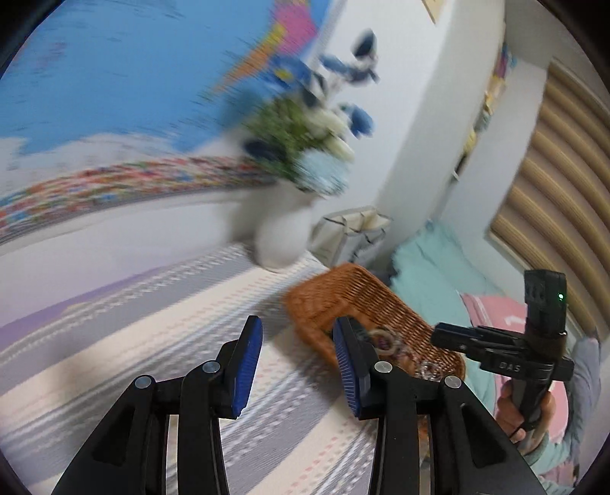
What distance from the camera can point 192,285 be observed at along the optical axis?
1.095 feet

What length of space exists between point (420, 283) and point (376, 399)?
57.2cm

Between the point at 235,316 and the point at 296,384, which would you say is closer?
the point at 296,384

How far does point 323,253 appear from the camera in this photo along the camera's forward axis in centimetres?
64.1

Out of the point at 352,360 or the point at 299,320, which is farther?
the point at 299,320

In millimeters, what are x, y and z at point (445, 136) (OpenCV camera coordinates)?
(510, -433, 623)

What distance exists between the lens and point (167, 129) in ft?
0.739

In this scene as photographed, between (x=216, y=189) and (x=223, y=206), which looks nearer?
(x=216, y=189)

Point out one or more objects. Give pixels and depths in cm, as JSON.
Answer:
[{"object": "striped cloth", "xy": [153, 343], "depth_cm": 24.5}, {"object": "wicker basket", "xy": [343, 297], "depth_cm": 41.8}]

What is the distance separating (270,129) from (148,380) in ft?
1.049

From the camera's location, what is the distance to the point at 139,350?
229 millimetres

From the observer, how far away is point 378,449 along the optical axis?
0.150 feet

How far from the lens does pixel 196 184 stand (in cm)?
31.2

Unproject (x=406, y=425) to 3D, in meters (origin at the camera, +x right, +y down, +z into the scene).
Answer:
(0.030, 0.047, 0.049)

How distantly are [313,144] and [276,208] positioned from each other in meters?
0.119

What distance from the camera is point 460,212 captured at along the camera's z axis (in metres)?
1.146

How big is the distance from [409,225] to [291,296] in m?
0.687

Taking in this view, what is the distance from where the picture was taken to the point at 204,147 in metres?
0.281
